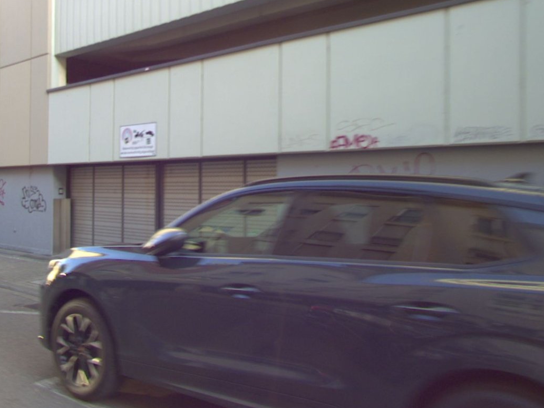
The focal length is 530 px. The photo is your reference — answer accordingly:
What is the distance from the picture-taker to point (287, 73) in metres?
7.54

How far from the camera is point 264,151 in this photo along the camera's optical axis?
7783 mm

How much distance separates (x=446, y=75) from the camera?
641 centimetres

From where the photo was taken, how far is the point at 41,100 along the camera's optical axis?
36.1ft

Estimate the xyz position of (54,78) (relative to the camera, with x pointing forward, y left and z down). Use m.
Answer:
(11.01, 4.83, -2.71)

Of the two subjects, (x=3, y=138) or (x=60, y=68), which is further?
(x=3, y=138)

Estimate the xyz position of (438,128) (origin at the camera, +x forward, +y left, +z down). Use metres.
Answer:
(6.49, -1.90, -0.86)

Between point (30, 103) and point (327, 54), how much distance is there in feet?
24.5

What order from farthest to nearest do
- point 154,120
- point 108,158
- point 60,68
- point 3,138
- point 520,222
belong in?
point 3,138 → point 60,68 → point 108,158 → point 154,120 → point 520,222

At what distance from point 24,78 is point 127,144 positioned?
4.04 m

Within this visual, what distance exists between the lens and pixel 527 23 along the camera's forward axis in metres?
5.97

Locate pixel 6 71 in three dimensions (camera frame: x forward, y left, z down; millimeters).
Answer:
(11792, 6404, -3116)

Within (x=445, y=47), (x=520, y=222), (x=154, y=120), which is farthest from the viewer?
(x=154, y=120)

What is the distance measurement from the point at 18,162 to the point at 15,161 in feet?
0.56

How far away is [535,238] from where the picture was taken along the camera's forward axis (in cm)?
236

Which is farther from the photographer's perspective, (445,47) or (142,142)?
(142,142)

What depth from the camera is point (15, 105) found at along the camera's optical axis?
11.6 m

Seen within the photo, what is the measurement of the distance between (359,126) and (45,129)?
732 centimetres

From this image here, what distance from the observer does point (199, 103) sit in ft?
27.8

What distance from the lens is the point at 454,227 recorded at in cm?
251

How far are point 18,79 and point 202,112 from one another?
5894mm

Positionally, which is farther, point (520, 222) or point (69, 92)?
point (69, 92)

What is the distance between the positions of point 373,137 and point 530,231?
4617mm
